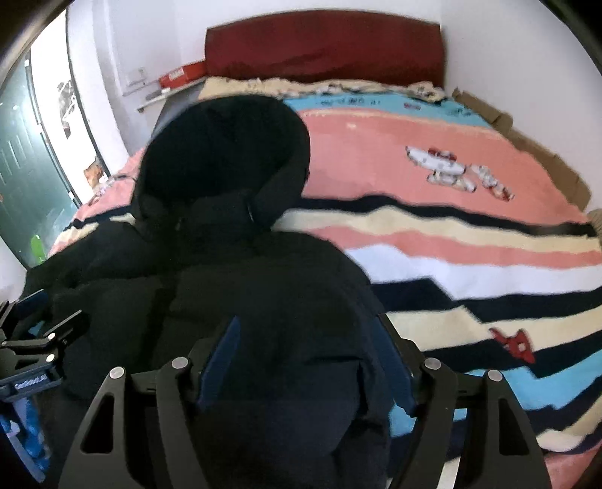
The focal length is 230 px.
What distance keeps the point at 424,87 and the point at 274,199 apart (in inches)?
50.61

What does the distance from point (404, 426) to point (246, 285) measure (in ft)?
0.575

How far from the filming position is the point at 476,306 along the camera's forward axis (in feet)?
0.700

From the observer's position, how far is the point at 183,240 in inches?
10.36

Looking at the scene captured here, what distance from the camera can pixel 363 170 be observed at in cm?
42.5

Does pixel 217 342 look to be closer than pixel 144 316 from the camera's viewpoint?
Yes

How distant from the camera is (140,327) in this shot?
0.157 m

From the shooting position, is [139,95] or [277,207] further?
[139,95]

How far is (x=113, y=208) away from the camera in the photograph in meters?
0.380

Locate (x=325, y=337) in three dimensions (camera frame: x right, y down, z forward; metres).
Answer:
(0.012, 0.052, 0.142)

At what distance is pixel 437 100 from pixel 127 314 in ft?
4.185

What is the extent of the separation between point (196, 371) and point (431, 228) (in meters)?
0.331

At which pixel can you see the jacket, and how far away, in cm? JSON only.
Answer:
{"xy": [233, 271], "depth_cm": 19.0}

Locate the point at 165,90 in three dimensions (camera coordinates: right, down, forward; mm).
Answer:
(-783, -927, 861)

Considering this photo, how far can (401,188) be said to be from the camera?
1.240 feet

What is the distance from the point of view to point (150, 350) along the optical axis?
0.476 feet

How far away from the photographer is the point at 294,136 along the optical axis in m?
0.305

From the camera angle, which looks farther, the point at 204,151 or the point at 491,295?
the point at 204,151
